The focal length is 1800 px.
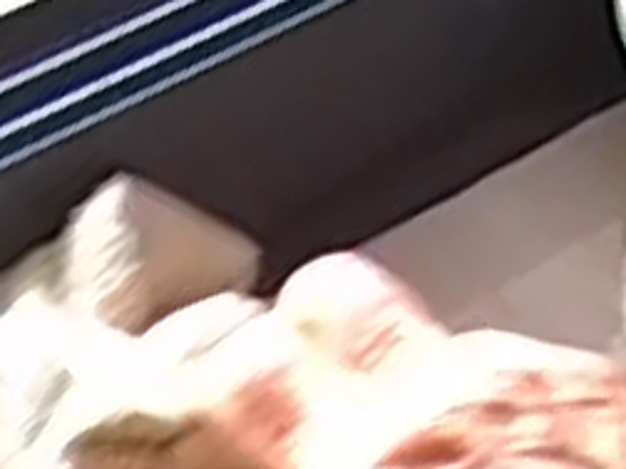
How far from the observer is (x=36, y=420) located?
310 mm

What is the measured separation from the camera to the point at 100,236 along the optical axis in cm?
34.5

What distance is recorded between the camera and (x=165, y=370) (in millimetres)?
312

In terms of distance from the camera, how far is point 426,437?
28.2 centimetres

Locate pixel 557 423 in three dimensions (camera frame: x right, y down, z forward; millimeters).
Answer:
(39, 30, 287)

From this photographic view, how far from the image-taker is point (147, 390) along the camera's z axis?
309mm

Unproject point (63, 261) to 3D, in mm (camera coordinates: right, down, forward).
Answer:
(-46, 5, 345)

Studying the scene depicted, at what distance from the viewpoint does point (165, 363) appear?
0.315 meters

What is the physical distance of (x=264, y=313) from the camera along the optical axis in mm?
317

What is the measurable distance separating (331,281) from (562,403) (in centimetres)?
5.2

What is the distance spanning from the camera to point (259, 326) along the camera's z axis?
0.315m

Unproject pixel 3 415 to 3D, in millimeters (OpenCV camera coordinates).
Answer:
(-51, 30, 311)

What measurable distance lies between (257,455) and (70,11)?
187mm

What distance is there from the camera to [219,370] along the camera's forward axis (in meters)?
0.307
